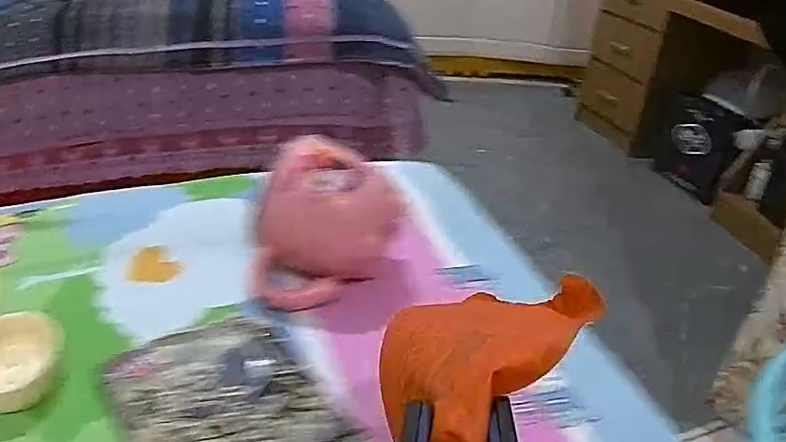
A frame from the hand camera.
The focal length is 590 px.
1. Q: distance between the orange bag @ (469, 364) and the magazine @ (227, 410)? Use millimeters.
168 mm
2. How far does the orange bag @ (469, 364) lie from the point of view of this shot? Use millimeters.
119 mm
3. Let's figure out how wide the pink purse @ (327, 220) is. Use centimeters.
8.2 cm
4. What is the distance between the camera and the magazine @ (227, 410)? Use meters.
0.244 m
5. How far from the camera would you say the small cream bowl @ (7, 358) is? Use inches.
9.5 in
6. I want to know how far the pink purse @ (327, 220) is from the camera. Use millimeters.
320 mm
